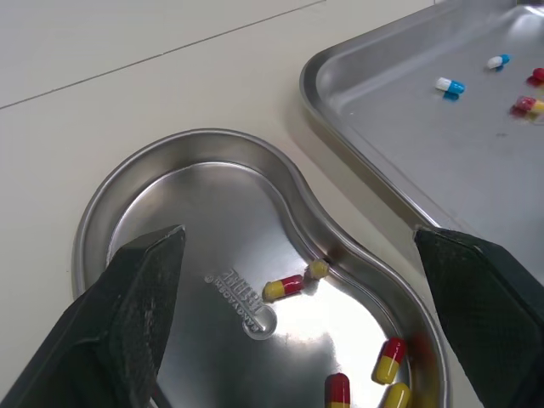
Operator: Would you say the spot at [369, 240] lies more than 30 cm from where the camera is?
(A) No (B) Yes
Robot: A
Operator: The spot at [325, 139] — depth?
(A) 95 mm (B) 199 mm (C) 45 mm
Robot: B
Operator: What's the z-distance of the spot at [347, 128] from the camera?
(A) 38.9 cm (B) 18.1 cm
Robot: B
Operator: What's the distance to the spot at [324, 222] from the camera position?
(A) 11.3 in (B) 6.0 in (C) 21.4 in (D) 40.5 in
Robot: B
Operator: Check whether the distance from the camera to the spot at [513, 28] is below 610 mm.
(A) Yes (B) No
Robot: A
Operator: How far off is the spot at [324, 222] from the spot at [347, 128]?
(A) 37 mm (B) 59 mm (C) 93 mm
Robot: B
